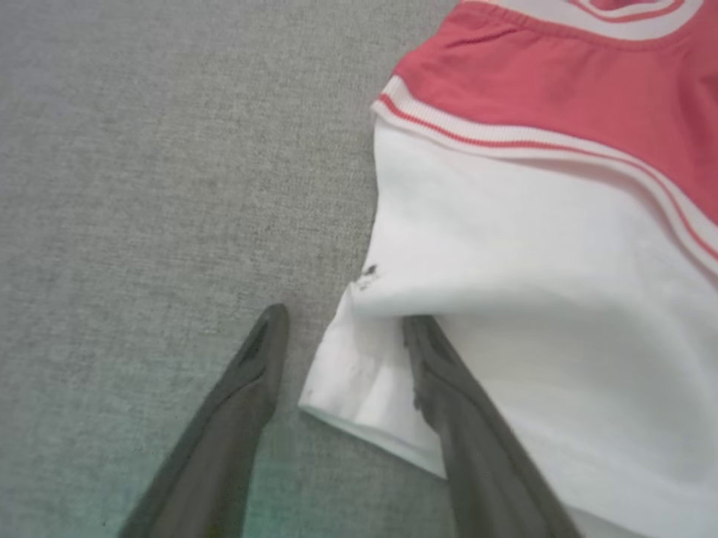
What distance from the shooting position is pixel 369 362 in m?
0.095

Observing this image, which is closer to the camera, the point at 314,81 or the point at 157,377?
the point at 157,377

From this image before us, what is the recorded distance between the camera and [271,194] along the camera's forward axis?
11.3 centimetres

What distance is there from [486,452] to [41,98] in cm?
17.2

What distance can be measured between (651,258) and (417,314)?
0.067 m

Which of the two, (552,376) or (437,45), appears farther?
(437,45)

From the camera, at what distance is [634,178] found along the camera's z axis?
0.110m

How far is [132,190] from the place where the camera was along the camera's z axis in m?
0.108

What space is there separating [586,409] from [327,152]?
0.105 meters

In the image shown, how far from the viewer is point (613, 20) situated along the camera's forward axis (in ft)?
0.493

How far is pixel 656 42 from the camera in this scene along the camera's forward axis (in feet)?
0.478

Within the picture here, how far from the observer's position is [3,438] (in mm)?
80

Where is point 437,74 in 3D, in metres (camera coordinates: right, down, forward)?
(0.026, -0.066, 0.127)

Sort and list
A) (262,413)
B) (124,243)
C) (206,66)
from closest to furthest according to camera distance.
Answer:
(262,413) → (124,243) → (206,66)

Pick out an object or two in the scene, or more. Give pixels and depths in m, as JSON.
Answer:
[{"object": "white sleeve", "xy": [539, 314], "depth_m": 0.090}]

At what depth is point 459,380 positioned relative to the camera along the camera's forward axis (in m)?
0.079

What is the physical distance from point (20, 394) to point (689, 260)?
0.596 ft

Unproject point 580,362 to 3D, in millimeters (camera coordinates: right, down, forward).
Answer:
(56, 24, 93)
